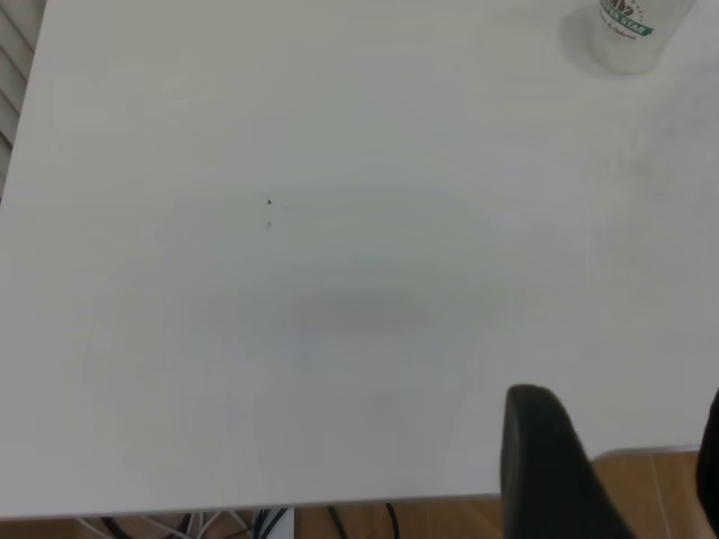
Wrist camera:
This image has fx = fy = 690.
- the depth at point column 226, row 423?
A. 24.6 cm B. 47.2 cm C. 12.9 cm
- B. 47.2 cm
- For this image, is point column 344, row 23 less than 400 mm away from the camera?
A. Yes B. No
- B. No
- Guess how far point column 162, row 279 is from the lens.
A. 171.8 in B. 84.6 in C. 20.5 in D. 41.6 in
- C. 20.5 in
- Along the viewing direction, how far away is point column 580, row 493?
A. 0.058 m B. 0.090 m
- B. 0.090 m
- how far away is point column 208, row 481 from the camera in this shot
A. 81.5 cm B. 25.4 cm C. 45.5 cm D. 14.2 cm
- C. 45.5 cm
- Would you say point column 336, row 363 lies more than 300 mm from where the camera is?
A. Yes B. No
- A. Yes
